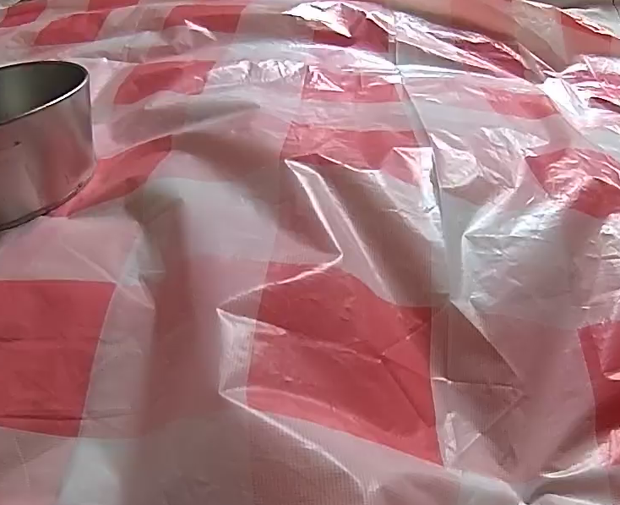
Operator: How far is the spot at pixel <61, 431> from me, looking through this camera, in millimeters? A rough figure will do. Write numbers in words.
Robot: One hundred twenty-seven millimetres.
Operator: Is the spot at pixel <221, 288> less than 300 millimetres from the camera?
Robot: Yep.
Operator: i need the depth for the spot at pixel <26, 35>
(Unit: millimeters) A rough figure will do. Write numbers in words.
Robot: Three hundred seventy-five millimetres.
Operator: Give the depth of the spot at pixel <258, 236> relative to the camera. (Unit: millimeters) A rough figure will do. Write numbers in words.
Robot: One hundred sixty-four millimetres.
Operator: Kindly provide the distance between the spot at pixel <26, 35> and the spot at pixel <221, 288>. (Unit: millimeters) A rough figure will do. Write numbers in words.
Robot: Three hundred seventy-eight millimetres.
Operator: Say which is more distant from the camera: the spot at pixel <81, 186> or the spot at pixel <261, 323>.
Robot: The spot at pixel <81, 186>.
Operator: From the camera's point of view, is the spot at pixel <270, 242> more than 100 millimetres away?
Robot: Yep.
